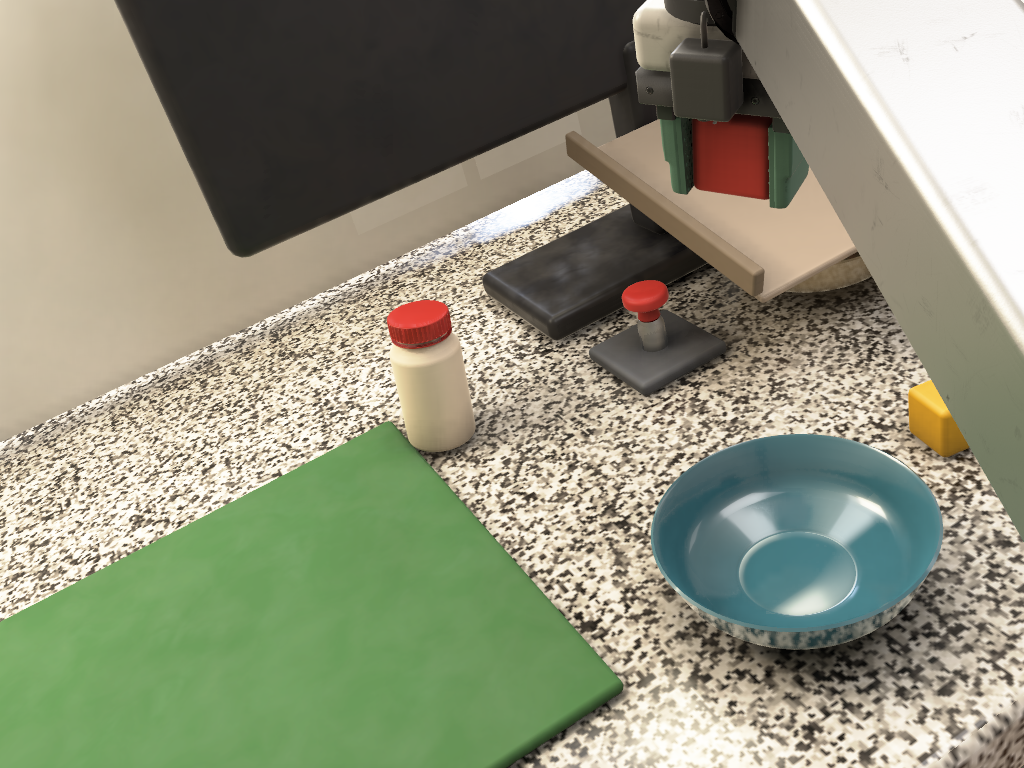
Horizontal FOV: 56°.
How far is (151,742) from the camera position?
2.301ft

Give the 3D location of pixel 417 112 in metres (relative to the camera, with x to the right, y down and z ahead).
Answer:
(-0.089, -0.255, 0.914)

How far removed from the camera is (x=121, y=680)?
76.2 centimetres

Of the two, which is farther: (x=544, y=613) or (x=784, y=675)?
(x=544, y=613)

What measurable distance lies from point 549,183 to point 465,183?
0.419 ft

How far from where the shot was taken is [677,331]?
96.5 centimetres

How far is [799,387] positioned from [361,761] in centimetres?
48.7

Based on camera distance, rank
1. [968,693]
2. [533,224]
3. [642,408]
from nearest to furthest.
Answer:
[968,693], [642,408], [533,224]

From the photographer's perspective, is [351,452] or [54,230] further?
[54,230]

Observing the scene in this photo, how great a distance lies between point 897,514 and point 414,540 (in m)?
0.377

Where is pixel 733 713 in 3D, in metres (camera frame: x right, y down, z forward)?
(0.140, 0.208, 0.613)

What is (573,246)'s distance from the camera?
1.141 metres

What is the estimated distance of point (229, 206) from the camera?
86.5cm

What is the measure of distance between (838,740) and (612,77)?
67.9 cm

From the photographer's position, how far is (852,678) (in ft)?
2.010

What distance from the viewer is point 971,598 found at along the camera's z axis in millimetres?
639

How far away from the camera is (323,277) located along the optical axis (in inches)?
48.33

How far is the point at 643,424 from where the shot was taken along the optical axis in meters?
0.879

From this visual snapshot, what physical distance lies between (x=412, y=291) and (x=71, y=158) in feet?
1.343

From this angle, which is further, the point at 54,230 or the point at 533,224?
the point at 533,224

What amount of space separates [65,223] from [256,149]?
1.093 ft

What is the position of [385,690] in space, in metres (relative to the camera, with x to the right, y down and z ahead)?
(-0.089, 0.216, 0.687)

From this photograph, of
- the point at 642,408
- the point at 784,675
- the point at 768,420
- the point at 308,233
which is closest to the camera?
the point at 784,675
